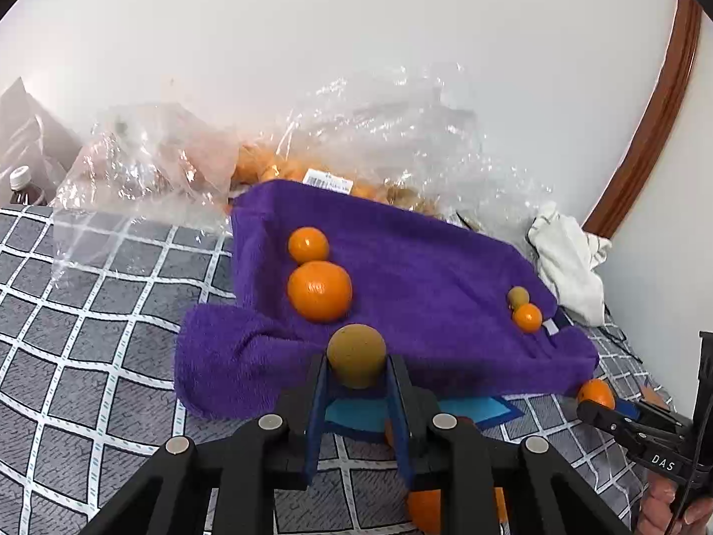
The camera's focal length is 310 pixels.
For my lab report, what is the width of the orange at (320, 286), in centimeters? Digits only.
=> 4.2
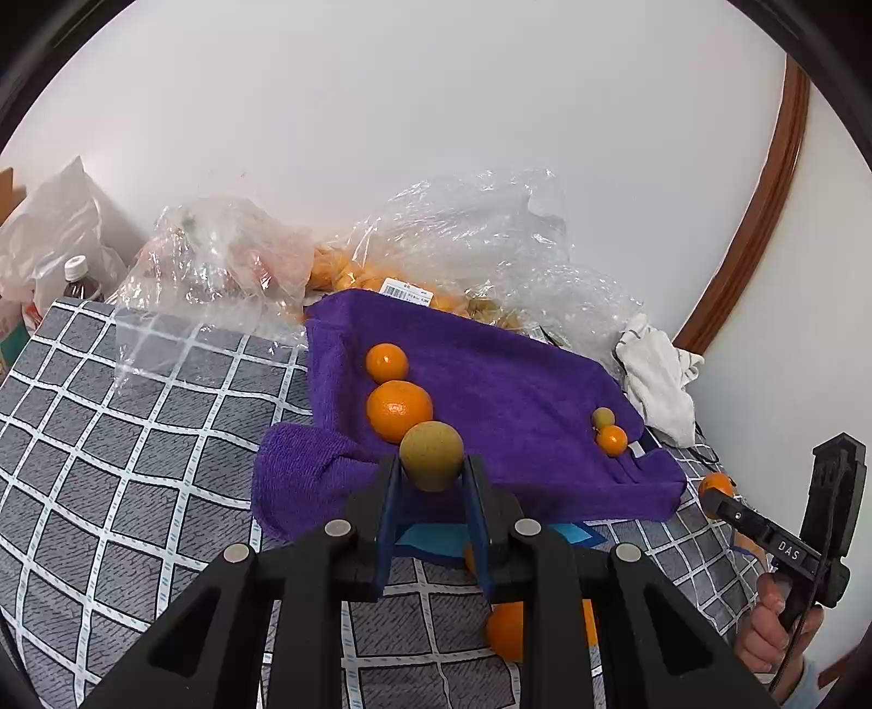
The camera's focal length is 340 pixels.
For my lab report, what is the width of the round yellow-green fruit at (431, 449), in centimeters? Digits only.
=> 2.2
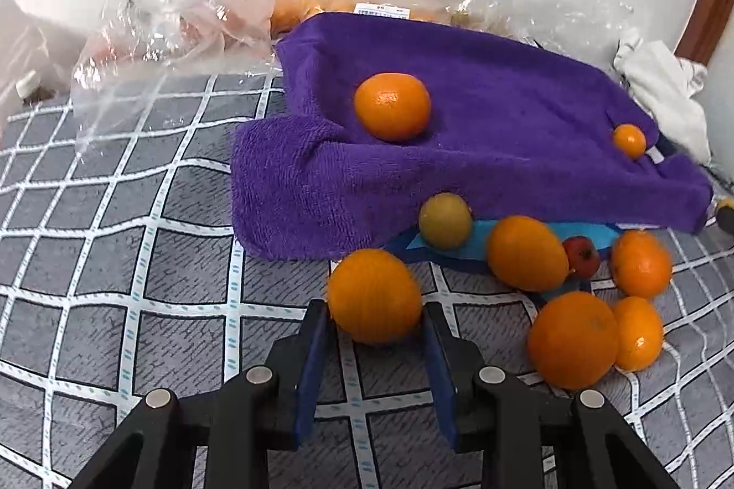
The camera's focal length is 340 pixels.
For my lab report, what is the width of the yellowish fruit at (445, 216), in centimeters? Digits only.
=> 2.4
